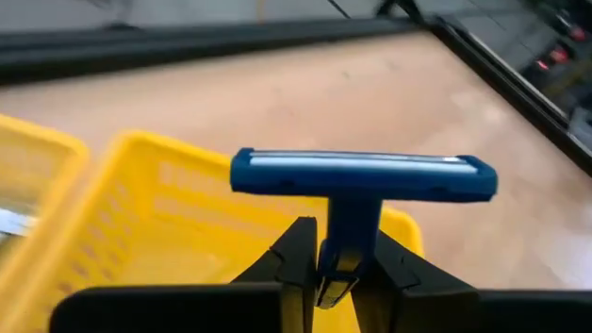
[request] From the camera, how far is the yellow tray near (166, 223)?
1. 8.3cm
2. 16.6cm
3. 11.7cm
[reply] 2
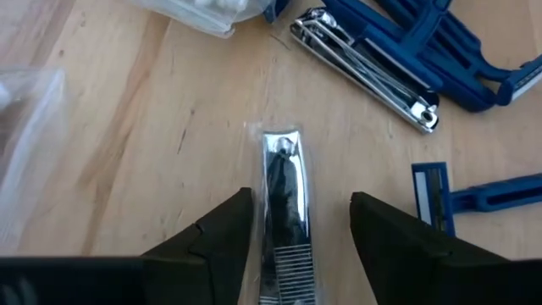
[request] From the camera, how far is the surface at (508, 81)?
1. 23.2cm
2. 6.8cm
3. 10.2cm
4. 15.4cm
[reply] 3
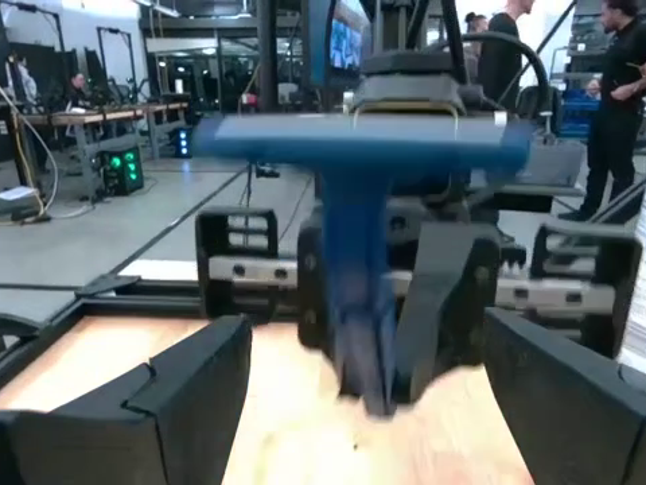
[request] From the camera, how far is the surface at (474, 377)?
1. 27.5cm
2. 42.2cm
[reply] 2
